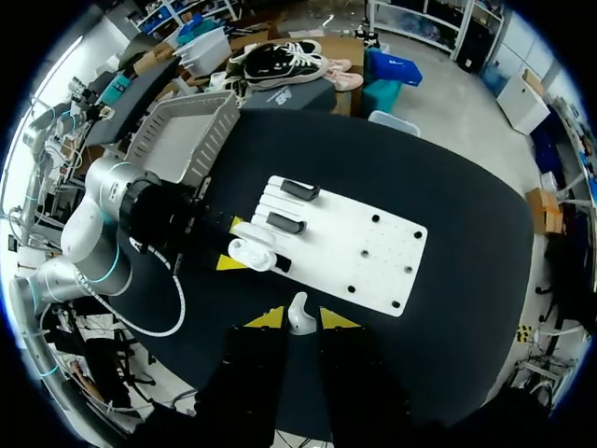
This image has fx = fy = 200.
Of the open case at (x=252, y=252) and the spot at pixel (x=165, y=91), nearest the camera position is the open case at (x=252, y=252).
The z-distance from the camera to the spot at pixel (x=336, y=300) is 0.306 meters.
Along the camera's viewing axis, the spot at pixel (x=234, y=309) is 0.330 meters out.
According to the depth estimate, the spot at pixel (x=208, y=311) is 0.337 meters from the camera.
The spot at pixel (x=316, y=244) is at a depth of 0.319 meters.
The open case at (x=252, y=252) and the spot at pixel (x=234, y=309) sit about 0.194 meters from each other.
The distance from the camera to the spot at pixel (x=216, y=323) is 0.331 meters.
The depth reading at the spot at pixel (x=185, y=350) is 0.331 meters.
